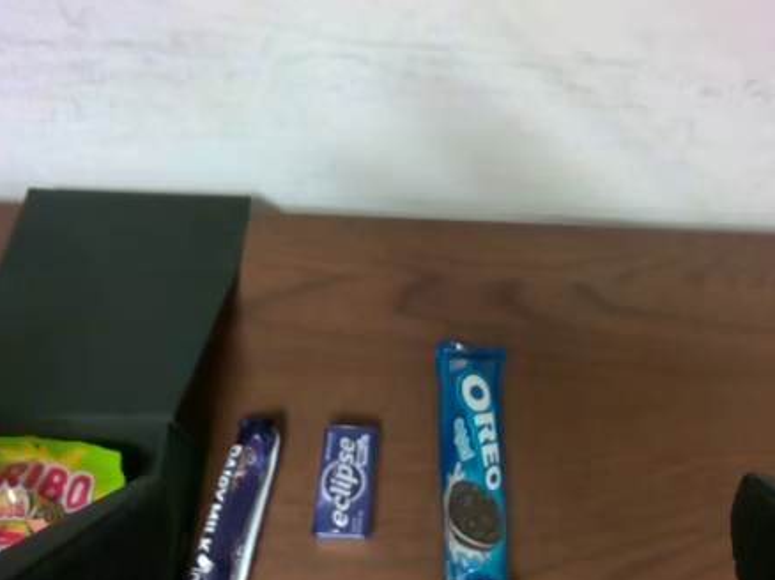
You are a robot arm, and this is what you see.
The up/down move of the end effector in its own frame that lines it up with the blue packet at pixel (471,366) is 0.156 m down.
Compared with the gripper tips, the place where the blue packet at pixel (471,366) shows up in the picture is higher.
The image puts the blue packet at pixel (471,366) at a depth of 0.450 m.
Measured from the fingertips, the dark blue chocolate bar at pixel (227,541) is 0.346 m away.
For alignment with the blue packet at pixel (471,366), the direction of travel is right.
